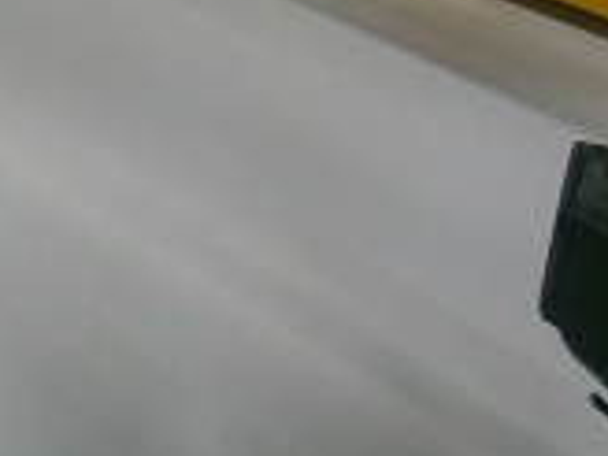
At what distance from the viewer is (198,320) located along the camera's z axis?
0.190 m

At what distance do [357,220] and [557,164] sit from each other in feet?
0.194

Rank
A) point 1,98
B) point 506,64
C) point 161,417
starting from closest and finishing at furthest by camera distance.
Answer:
point 161,417, point 1,98, point 506,64

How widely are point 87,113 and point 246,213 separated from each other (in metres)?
0.057

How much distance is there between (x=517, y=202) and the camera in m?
0.223

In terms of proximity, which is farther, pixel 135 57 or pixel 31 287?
pixel 135 57

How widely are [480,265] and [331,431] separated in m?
0.059

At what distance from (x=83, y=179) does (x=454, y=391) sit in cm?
10.4

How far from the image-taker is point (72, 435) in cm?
16.9

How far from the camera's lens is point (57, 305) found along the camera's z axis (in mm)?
187

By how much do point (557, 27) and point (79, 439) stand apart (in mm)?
192

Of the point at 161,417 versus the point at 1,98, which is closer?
the point at 161,417

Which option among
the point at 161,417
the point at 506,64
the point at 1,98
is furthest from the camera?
the point at 506,64

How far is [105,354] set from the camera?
18.1cm

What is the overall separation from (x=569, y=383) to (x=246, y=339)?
7.1cm

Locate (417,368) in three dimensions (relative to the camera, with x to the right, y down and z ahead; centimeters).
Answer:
(2.4, 3.1, 19.0)

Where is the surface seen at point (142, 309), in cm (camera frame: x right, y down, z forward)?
(-3.8, 1.9, 18.9)

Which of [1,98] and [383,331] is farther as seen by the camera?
[1,98]

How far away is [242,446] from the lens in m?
0.174

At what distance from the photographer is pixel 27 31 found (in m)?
0.242

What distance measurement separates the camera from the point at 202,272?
197 millimetres

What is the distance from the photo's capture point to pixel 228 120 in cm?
22.8

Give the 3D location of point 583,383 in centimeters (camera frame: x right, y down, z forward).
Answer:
(5.9, 3.3, 19.3)
